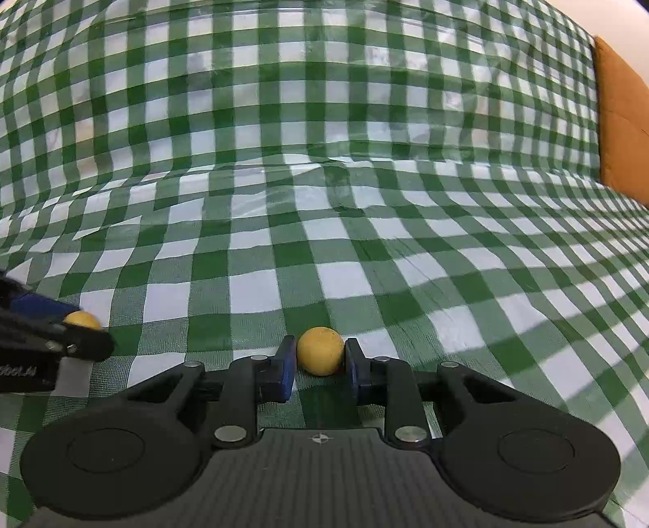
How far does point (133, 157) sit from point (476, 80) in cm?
51.7

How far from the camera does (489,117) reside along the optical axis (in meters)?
0.403

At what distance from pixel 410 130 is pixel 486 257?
24.7 cm

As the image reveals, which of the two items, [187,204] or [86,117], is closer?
[187,204]

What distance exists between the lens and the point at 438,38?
13.52 inches

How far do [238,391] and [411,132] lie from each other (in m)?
0.418

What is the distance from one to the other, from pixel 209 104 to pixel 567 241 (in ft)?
1.527

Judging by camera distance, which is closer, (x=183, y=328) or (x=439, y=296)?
(x=183, y=328)

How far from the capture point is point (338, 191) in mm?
297

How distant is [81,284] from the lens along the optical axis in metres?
0.182

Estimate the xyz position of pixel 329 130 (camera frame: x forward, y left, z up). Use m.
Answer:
(0.382, -0.007, 0.178)

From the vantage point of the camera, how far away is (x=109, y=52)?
256mm

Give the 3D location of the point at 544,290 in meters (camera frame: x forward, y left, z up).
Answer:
(0.201, -0.177, -0.020)

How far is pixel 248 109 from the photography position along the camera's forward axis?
1.143 ft

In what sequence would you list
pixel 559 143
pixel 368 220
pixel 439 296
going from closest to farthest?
1. pixel 439 296
2. pixel 368 220
3. pixel 559 143

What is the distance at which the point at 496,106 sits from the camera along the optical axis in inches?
15.59

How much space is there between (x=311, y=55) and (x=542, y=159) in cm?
45.6

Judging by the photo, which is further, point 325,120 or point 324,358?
point 325,120

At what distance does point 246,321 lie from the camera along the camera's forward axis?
173 mm

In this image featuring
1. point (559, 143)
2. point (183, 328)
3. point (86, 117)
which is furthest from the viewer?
point (559, 143)

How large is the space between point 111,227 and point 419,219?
289 millimetres

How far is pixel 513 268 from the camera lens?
8.64 inches

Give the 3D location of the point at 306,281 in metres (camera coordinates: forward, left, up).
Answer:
(0.199, 0.012, -0.011)
